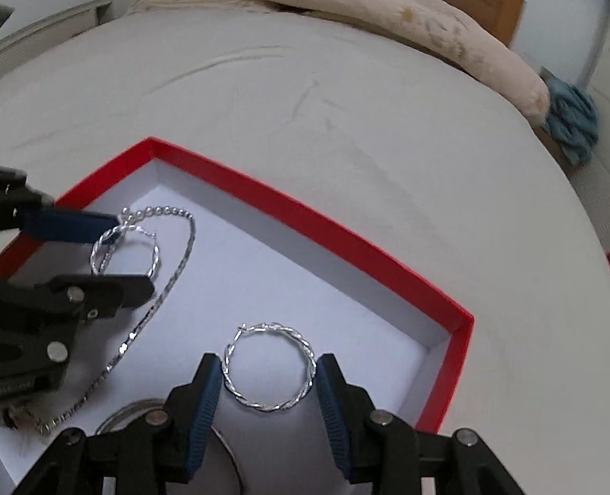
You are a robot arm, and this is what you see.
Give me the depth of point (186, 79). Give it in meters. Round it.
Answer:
Estimated at 0.31m.
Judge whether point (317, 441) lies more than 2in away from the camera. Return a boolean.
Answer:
true
